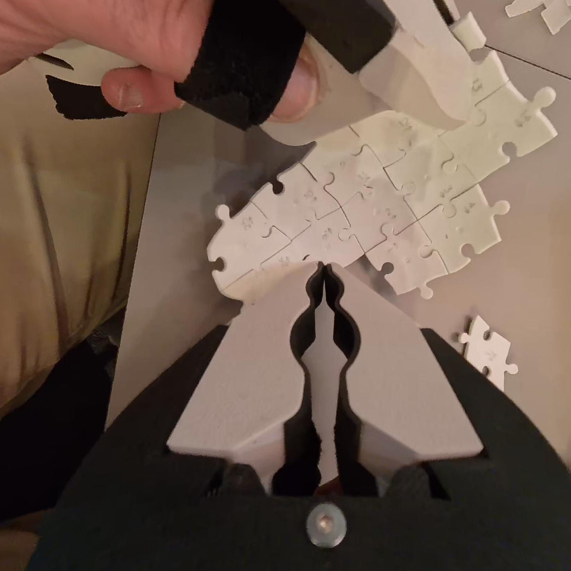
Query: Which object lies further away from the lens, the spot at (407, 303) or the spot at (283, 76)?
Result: The spot at (407, 303).
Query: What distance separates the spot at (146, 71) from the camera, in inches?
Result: 4.9 in.
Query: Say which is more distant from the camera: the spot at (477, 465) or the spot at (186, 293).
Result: The spot at (186, 293).
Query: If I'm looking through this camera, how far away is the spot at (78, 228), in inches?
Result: 8.8 in.
